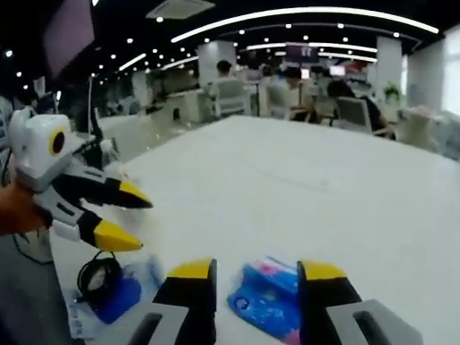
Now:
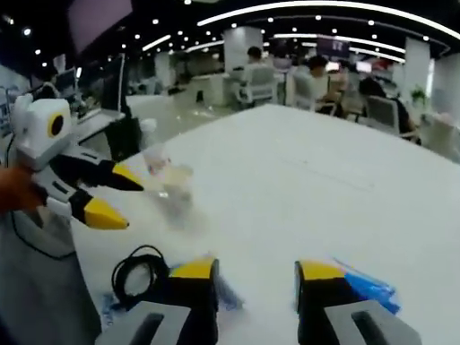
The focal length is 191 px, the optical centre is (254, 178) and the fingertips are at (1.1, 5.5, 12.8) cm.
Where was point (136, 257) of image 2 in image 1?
[100, 260]
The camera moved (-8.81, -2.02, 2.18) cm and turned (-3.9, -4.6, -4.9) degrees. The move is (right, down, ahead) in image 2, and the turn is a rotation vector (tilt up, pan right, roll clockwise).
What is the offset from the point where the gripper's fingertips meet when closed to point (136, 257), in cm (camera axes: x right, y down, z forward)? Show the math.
In image 1: (100, 260)
Lens distortion: too large to triangulate
Depth by eye ≈ 25.2 cm
Right of the camera ≈ -19.6 cm
Down from the camera ≈ 13.2 cm
From the fingertips = (right, down, depth) − fingertips = (-19.6, 13.2, 25.2) − (1.1, 5.5, 12.8) = (-20.7, 7.7, 12.4) cm
Between the fingers? no
